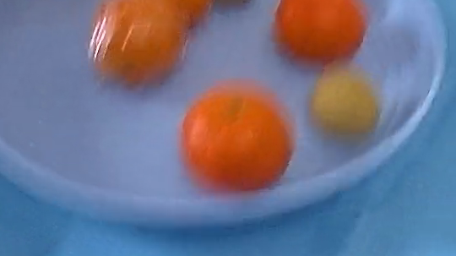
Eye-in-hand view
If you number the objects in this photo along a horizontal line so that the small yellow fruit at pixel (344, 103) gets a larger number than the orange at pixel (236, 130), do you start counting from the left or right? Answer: left
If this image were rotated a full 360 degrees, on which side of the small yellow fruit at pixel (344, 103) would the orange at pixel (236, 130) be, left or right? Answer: left
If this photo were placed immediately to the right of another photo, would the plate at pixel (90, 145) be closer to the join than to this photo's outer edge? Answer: yes
